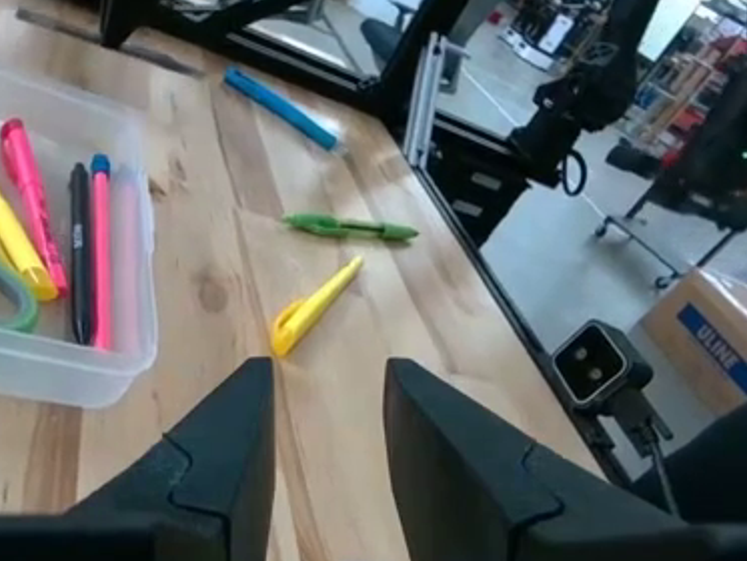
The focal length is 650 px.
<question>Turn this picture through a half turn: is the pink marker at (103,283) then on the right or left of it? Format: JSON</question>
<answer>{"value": "right"}</answer>
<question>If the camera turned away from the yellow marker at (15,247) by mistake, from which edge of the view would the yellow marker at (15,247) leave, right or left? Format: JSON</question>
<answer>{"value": "left"}</answer>
